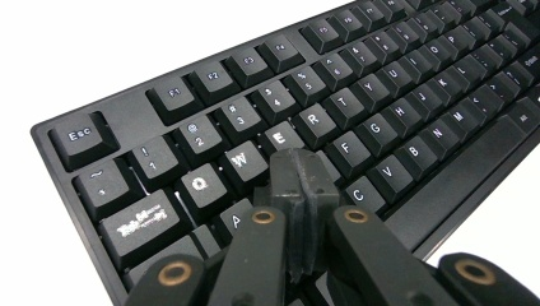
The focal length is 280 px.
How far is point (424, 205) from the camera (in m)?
0.12
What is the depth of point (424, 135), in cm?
13.3
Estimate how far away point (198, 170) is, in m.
0.10
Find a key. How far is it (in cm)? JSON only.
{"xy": [83, 139], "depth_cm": 10.1}
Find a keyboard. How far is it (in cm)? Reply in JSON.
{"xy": [134, 128], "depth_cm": 11.0}
